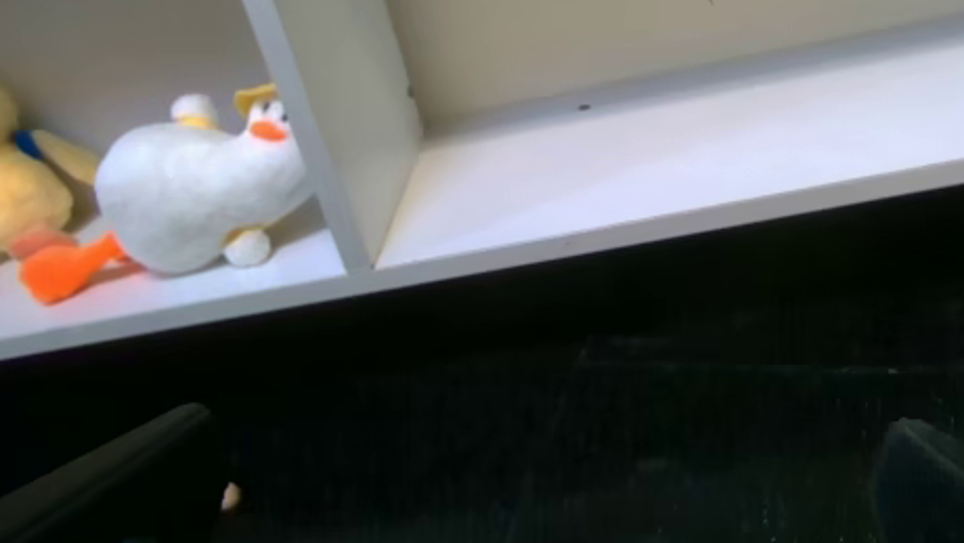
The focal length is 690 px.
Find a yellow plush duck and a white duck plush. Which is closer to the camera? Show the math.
Yellow plush duck: at (1, 196), depth ≈ 40.4 cm
White duck plush: at (202, 185), depth ≈ 33.3 cm
Compare the depths: 33.3 < 40.4
Closer: white duck plush
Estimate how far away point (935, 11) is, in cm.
46.8
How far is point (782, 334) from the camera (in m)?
0.354
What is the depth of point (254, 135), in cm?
33.9
